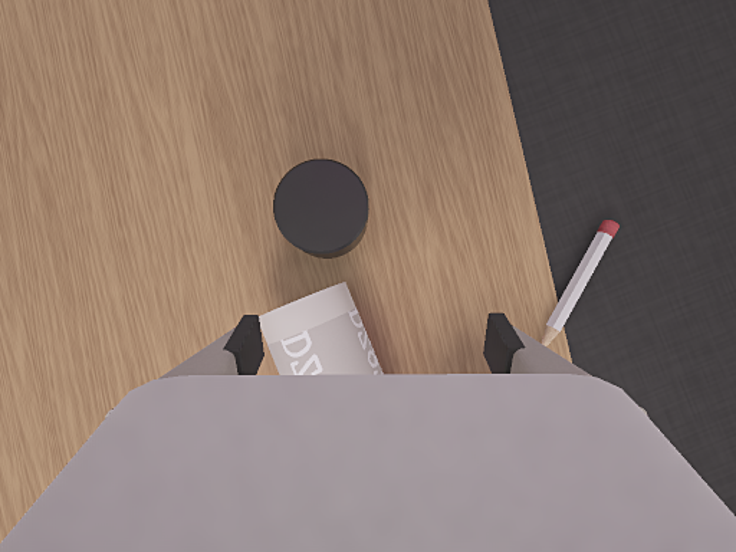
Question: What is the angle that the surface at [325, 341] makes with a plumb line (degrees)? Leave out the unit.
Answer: 75

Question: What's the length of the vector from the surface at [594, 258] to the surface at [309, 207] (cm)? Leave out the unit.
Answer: 17.0

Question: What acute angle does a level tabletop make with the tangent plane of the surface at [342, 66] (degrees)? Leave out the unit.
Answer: 0

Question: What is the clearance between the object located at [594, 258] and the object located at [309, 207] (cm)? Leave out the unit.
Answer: 12.3

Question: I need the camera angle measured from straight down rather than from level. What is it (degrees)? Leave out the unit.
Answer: 2

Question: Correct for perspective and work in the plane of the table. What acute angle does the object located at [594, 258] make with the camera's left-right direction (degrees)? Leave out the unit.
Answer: 60

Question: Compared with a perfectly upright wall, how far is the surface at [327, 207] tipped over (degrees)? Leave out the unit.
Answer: 90

